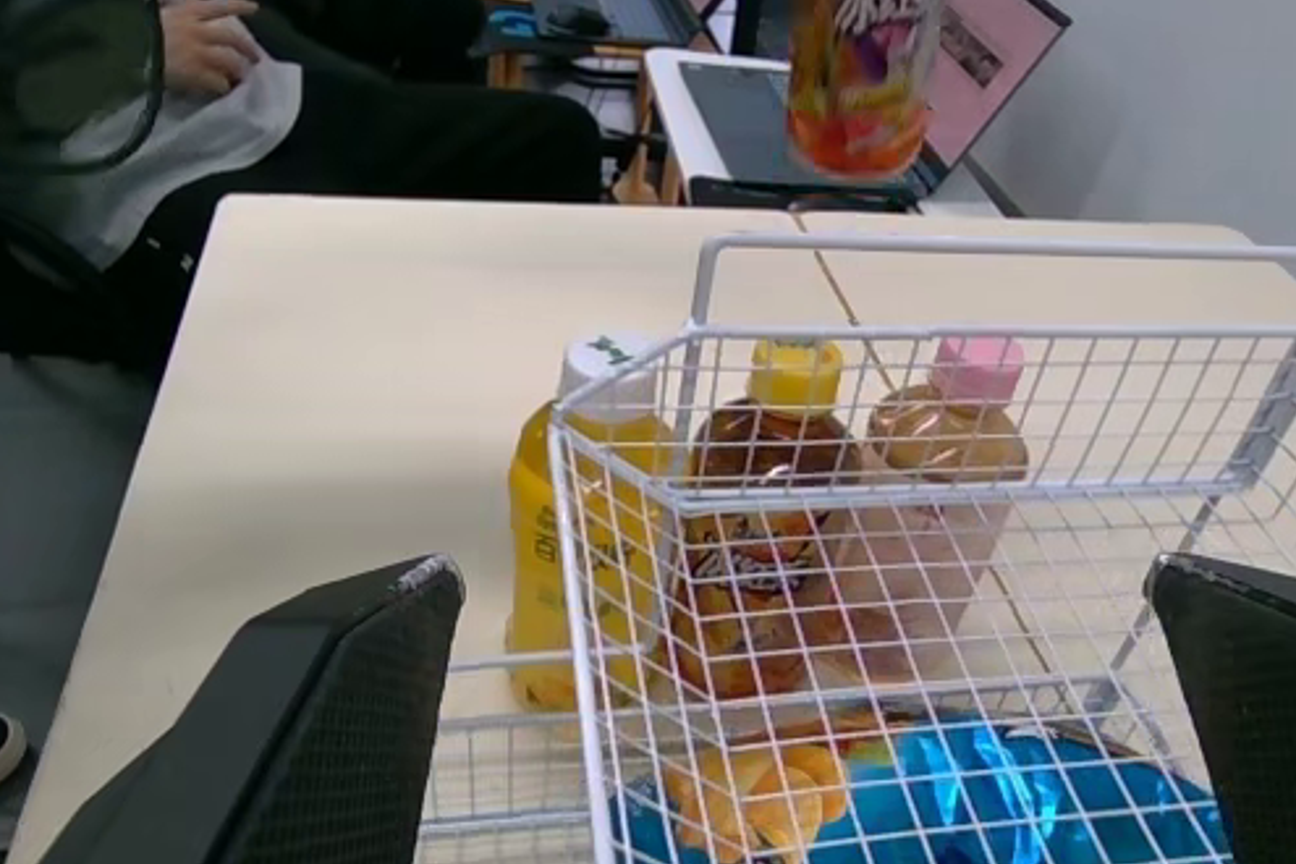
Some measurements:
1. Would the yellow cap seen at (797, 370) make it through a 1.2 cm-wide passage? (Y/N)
N
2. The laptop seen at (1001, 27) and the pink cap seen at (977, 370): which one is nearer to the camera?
the pink cap
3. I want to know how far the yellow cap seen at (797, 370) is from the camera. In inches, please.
roughly 13.0 in
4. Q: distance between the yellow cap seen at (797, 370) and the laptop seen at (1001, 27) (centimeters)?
roughly 92.4 cm
